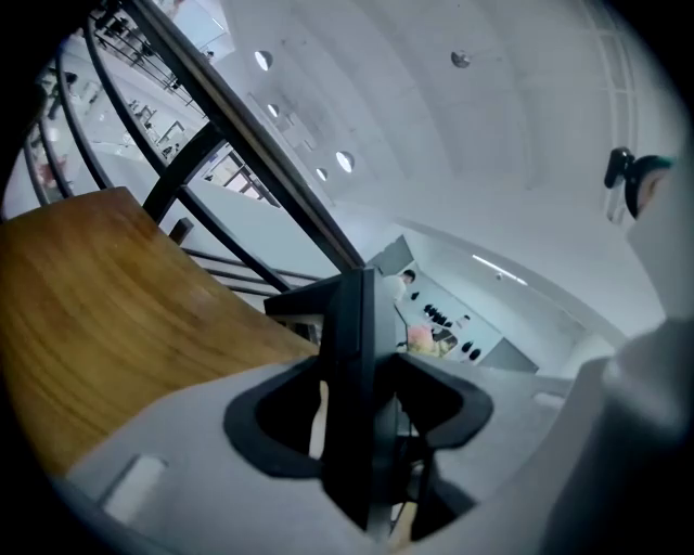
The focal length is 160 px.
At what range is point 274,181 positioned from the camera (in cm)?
39.2

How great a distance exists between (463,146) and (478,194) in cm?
107.4

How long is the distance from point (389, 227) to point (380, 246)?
628 mm

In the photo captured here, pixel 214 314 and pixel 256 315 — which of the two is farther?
pixel 256 315

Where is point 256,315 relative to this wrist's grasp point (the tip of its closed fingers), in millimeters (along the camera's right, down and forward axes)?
(-305, 69, 351)

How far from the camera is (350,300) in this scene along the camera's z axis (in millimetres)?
115

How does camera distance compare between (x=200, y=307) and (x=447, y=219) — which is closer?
(x=200, y=307)

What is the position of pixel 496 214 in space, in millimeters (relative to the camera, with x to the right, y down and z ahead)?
(2145, -937, 1886)

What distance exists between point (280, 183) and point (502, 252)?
96.97 inches

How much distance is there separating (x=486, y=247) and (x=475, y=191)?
1.269m

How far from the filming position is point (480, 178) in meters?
2.291

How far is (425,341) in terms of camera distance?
52.5 centimetres

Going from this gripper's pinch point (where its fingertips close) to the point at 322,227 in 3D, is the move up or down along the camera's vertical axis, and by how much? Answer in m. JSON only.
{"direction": "up", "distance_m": 0.208}

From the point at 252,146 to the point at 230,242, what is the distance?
0.287m

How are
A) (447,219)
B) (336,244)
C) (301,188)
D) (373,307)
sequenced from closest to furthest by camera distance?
(373,307), (301,188), (336,244), (447,219)

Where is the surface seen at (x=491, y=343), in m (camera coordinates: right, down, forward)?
(3.290, 1.567, 3.012)

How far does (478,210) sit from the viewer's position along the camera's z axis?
2.132m

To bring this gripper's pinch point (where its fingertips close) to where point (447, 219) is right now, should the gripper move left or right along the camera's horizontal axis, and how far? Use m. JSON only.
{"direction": "right", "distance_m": 1.626}

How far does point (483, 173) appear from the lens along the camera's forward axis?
2296 mm

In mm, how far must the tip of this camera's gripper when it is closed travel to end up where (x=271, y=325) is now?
482

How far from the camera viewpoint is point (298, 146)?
4.716 meters

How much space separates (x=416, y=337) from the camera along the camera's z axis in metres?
0.542

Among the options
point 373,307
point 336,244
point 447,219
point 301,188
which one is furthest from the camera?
point 447,219

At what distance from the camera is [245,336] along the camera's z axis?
0.364m

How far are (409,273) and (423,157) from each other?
264.1cm

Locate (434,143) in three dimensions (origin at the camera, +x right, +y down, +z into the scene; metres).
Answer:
(1.705, -2.771, 2.630)
